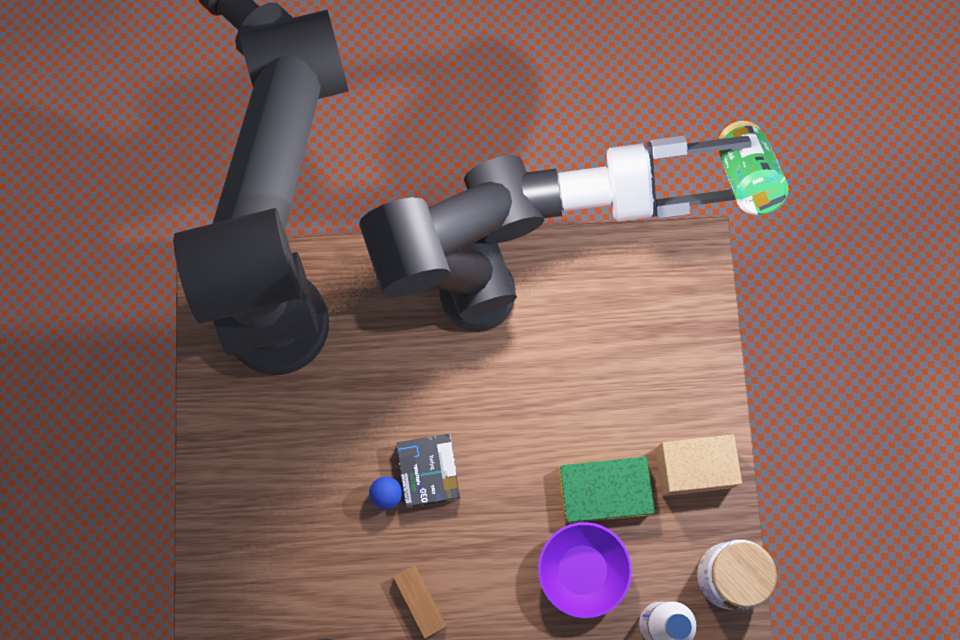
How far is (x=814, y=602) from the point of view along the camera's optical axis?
2.148 meters

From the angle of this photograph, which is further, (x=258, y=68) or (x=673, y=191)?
(x=673, y=191)

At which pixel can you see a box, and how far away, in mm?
[698, 465], 1502 mm

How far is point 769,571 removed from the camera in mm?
1442

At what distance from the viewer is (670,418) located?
1.579 metres

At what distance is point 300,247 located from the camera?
1631mm

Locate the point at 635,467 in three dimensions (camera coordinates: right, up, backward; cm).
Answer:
(20.3, -19.2, -153.4)

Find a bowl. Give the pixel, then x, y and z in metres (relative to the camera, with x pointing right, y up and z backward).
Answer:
[585,570], at (0.137, -0.325, -1.529)

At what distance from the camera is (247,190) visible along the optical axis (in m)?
1.352

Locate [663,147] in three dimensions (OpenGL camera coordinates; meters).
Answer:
(0.222, 0.209, -1.426)

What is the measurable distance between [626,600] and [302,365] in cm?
52.6

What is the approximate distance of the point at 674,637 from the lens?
1.382m

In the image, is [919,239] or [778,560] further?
[919,239]

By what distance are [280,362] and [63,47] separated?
1186mm

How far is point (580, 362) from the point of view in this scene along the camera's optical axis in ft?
5.237

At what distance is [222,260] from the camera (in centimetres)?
128.7

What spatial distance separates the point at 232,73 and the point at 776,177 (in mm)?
1350

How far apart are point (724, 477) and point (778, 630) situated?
2.525 ft

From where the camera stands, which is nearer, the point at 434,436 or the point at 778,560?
the point at 434,436
